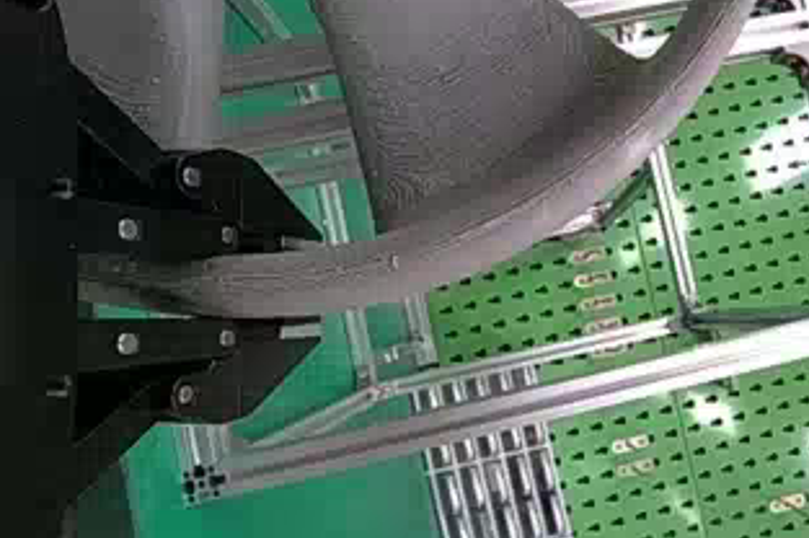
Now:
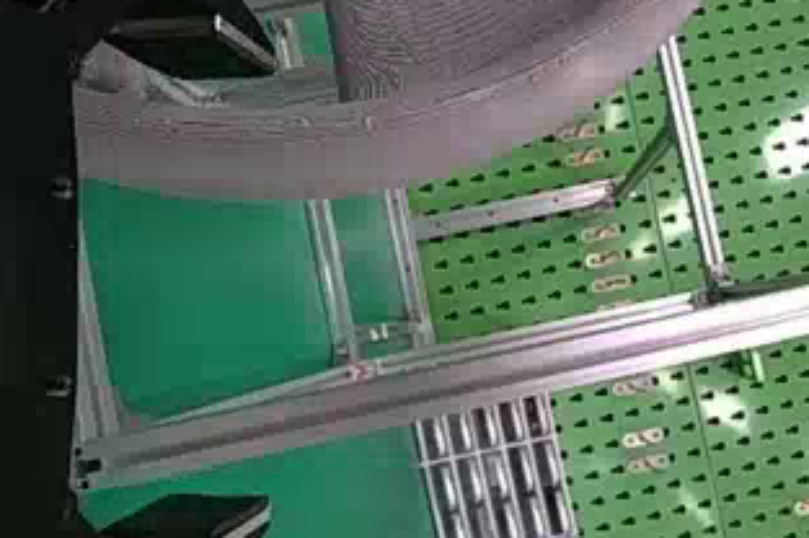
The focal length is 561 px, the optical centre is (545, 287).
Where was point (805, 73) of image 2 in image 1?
[771, 106]
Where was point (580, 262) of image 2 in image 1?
[569, 283]
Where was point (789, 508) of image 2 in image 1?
[765, 506]
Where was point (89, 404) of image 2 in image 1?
[205, 436]
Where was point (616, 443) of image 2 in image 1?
[605, 450]
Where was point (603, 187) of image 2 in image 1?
[590, 214]
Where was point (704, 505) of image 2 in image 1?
[687, 505]
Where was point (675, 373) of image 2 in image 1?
hidden
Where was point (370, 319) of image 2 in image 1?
[383, 343]
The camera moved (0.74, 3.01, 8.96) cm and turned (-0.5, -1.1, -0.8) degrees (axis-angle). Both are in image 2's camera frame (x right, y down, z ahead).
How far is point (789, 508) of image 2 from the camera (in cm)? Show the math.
Same point in image 1: (765, 506)
Lens distortion: small
Without the rotation = (765, 506) rotated by (0.5, 1.1, 0.8) degrees = (774, 505)
Disparity in x = 774 - 789 = -15 px
Pixels from centre = 774 - 545 = 229 px
Depth = (focal length * move right - pixels from centre * move ahead) / disparity = (561 * 0.74 - 229 * 8.96) / (-15) = (415.14 - 2051.84) / (-15) = -1636.7 / (-15) = 109.1 cm
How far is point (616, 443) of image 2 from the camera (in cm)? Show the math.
Same point in image 1: (605, 450)
Lens distortion: small
Without the rotation = (605, 450) rotated by (0.5, 1.1, 0.8) degrees = (614, 446)
Disparity in y = 446 - 443 = 3 px, too small to triangulate
Estimated depth: about 106.3 cm
